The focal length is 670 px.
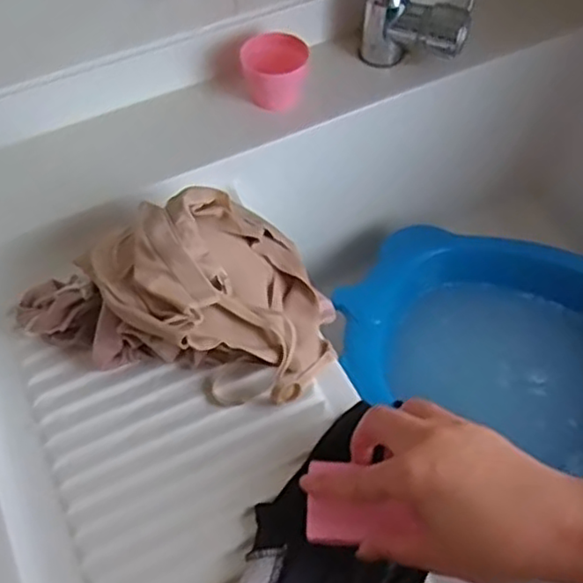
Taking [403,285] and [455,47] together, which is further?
[403,285]

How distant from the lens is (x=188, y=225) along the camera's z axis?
464 mm

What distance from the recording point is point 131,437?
471 millimetres

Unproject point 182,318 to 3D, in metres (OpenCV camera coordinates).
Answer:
(-0.072, 0.018, 0.441)

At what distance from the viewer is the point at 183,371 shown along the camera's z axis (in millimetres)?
498

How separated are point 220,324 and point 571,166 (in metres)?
0.48

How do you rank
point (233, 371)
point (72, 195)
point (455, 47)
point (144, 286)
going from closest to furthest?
1. point (144, 286)
2. point (233, 371)
3. point (455, 47)
4. point (72, 195)

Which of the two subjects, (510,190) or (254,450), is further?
(510,190)

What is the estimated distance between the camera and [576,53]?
0.66 metres

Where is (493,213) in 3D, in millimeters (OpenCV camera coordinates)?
(247, -95, 826)

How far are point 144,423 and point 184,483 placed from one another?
0.05 m

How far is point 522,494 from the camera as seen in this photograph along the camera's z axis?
13.52 inches

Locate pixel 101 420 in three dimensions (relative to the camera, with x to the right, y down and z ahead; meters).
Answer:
(-0.136, 0.092, 0.478)

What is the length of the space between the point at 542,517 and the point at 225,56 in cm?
48.0

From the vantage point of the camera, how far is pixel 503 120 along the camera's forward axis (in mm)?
765

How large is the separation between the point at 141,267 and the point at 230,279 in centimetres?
6.3

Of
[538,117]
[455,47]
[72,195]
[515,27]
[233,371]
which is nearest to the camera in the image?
[233,371]

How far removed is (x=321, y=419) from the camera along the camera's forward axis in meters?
0.48

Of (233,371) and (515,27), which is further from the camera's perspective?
(515,27)

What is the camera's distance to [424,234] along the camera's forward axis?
2.368ft

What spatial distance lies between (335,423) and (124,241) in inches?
7.77

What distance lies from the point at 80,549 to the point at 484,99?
0.62 meters

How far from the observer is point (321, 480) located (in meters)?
0.43
